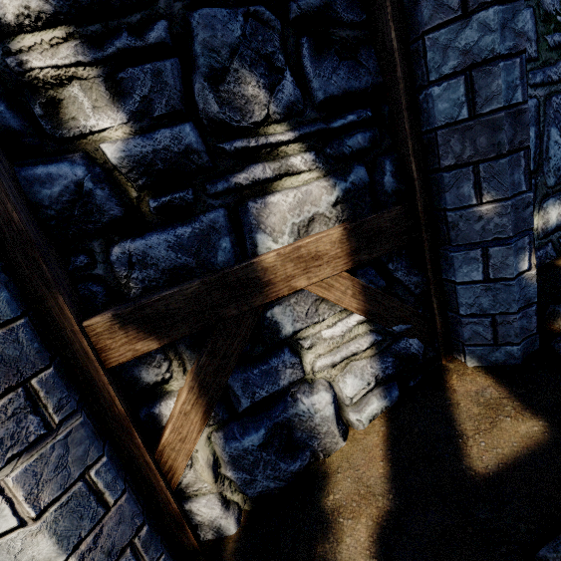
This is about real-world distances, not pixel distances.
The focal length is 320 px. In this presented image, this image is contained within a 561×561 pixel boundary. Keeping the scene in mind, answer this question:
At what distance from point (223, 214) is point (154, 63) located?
0.81 meters

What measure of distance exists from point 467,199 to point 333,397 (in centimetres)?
153

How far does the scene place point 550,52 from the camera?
249 centimetres

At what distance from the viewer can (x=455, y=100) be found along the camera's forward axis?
5.78 feet

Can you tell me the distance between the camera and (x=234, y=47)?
1.71 metres

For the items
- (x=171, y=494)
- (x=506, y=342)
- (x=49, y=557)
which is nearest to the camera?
(x=49, y=557)

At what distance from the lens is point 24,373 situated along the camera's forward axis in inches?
53.0

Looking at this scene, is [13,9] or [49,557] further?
[13,9]

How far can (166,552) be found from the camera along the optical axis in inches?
73.9

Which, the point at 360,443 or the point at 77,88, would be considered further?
the point at 360,443

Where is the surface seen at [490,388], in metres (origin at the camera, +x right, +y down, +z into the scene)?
(1.43, 0.73, 2.12)

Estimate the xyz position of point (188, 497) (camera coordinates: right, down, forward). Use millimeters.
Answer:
(-578, 1381, 2038)

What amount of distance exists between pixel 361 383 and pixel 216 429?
3.32 feet

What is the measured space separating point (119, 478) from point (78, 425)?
38cm

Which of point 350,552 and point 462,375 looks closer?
point 350,552

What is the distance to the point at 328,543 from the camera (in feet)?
5.83

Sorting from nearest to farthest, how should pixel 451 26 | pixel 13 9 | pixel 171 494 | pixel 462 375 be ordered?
pixel 13 9
pixel 451 26
pixel 171 494
pixel 462 375

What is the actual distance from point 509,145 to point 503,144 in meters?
0.05

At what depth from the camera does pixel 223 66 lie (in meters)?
1.71

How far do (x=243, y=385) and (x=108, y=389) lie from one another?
0.75m

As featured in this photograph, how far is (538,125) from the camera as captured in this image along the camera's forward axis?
2598 mm

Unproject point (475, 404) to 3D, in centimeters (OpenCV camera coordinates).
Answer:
(130, 82, 207)

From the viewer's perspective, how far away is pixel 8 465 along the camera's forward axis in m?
1.31
